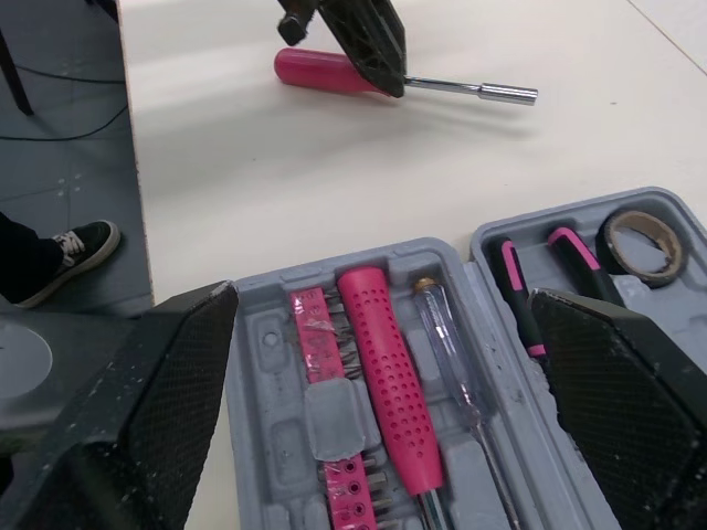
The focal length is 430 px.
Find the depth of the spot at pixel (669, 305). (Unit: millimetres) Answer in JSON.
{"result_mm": 214}
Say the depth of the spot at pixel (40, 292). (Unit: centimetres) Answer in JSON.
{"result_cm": 95.3}
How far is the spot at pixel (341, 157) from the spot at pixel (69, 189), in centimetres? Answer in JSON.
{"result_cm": 118.2}
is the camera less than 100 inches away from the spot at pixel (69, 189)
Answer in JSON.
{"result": true}
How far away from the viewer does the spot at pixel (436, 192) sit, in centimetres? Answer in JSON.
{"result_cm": 25.4}
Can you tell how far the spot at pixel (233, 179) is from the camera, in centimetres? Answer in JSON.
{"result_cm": 26.6}
